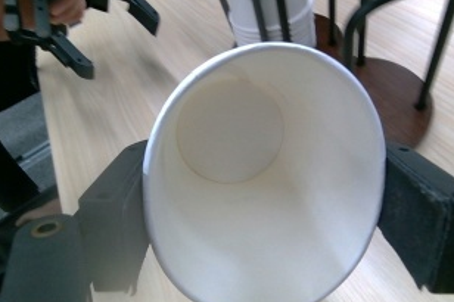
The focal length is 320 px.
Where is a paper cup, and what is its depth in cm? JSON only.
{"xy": [263, 177], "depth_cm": 15.2}
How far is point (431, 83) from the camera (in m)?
0.205
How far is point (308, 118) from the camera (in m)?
0.116
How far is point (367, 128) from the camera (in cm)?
8.6
